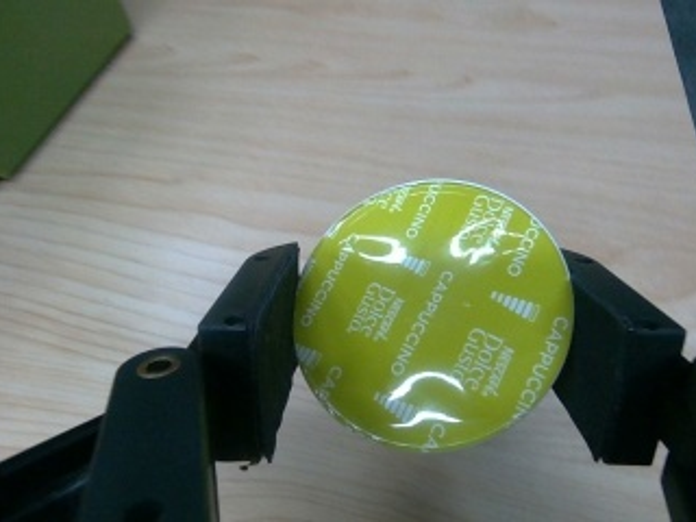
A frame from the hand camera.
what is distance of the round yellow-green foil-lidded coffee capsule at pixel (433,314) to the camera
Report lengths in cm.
8.5
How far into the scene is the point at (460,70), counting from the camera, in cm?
24.7
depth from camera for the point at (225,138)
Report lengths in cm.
22.6
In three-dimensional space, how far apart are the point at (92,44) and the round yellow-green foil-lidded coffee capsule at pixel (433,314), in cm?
25.1
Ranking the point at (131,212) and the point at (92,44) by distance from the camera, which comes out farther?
point at (92,44)
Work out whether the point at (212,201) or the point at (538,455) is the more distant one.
point at (212,201)
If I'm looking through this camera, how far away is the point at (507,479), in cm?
13.8
